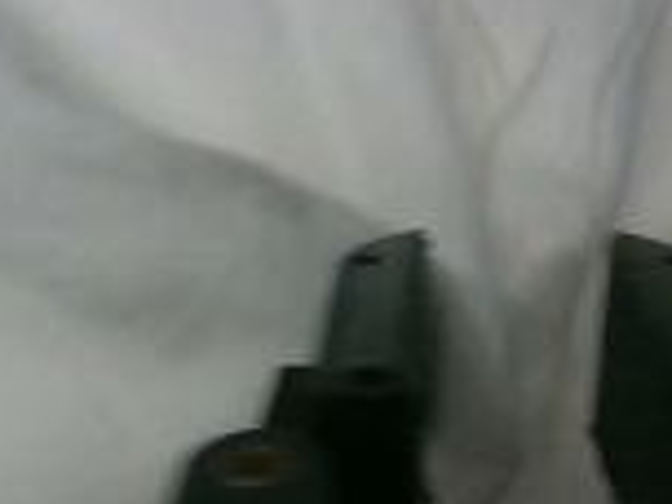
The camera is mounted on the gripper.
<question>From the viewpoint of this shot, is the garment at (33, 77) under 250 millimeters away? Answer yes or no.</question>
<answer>yes</answer>
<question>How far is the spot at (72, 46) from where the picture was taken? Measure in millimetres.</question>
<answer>Roughly 176 millimeters.</answer>
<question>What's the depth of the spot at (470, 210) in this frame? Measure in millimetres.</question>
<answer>That's 148 millimeters.</answer>
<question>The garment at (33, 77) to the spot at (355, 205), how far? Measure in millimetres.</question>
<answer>63 millimeters</answer>
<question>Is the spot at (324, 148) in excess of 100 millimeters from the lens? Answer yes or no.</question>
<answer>yes</answer>
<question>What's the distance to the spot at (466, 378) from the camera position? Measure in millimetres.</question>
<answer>Roughly 130 millimeters from the viewpoint.</answer>
